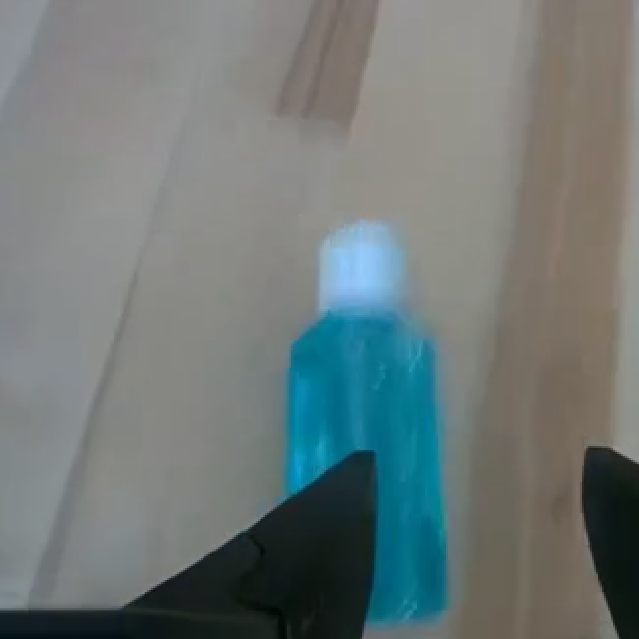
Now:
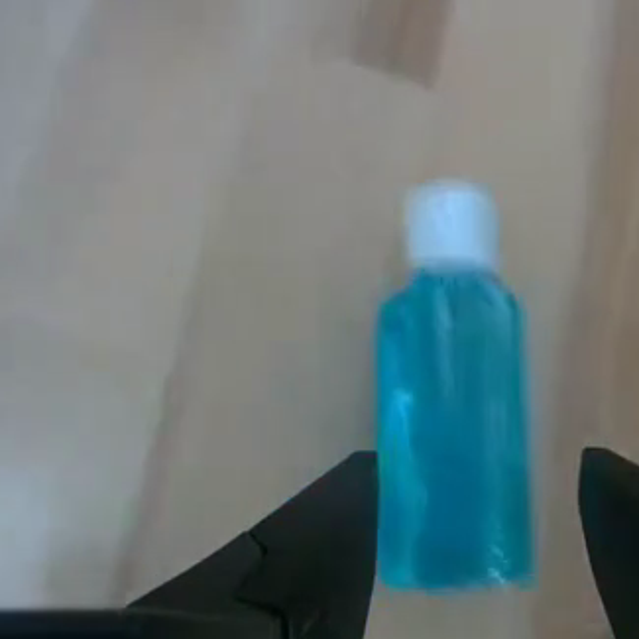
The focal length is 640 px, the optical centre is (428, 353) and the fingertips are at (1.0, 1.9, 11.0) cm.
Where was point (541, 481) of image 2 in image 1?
[454, 517]
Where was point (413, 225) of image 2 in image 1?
[325, 269]
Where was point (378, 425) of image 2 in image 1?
[290, 458]
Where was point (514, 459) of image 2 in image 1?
[424, 498]
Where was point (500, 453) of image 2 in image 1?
[410, 491]
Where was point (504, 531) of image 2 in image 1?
[411, 565]
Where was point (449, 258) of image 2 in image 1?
[356, 298]
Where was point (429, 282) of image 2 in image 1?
[334, 320]
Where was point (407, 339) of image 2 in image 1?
[312, 374]
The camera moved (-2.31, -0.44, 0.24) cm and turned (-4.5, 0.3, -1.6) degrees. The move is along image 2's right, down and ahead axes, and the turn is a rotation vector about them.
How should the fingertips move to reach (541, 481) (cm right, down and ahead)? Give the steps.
Match in image 1: (454, 517)
Lens distortion: small
Corrected for the turn = (454, 517) rotated by (4.5, -0.3, 1.6) degrees = (446, 465)
Disparity in x = 446 - 541 = -95 px
Pixels from centre = 446 - 428 = 18 px
Depth = (focal length · move right - pixels from centre · move ahead) / disparity = (640 · (-2.31) - 18 · 0.24) / (-95) = (-1478.4 - 4.32) / (-95) = -1482.72 / (-95) = 15.6 cm
Right of the camera = (x - centre x) · depth / focal length = (541 - 428) · 15.6 / 640 = 2.8 cm
Down from the camera = (y - centre y) · depth / focal length = (481 - 353) · 15.6 / 640 = 3.1 cm
Offset = (right, down, depth) - fingertips = (2.8, 3.1, 15.6) - (1.0, 1.9, 11.0) = (1.8, 1.2, 4.6) cm
Between the fingers? no
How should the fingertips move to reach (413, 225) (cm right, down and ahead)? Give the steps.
Match in image 1: (325, 269)
Lens distortion: small
Corrected for the turn = (325, 269) rotated by (4.5, -0.3, 1.6) degrees = (323, 214)
Disparity in x = 323 - 413 = -90 px
Pixels from centre = 323 - 428 = -105 px
Depth = (focal length · move right - pixels from centre · move ahead) / disparity = (640 · (-2.31) - (-105) · 0.24) / (-90) = (-1478.4 - (-25.2)) / (-90) = -1453.2 / (-90) = 16.1 cm
Right of the camera = (x - centre x) · depth / focal length = (413 - 428) · 16.1 / 640 = -0.4 cm
Down from the camera = (y - centre y) · depth / focal length = (225 - 353) · 16.1 / 640 = -3.2 cm
Offset = (right, down, depth) - fingertips = (-0.4, -3.2, 16.1) - (1.0, 1.9, 11.0) = (-1.4, -5.1, 5.1) cm
Between the fingers? no
